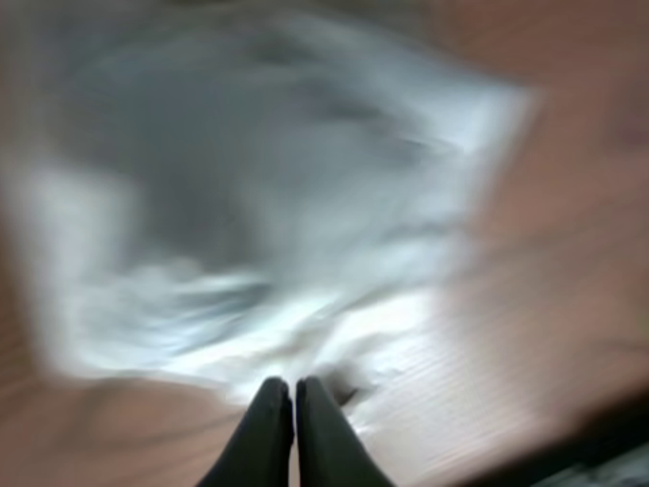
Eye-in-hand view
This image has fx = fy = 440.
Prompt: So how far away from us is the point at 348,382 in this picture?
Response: approximately 10.0 in

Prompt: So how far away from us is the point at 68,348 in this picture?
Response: approximately 8.7 in

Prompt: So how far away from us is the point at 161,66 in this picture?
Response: approximately 7.2 in

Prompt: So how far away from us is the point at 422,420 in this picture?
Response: approximately 10.7 in

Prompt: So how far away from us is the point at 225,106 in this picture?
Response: approximately 7.6 in

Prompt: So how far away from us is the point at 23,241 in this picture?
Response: approximately 7.8 in

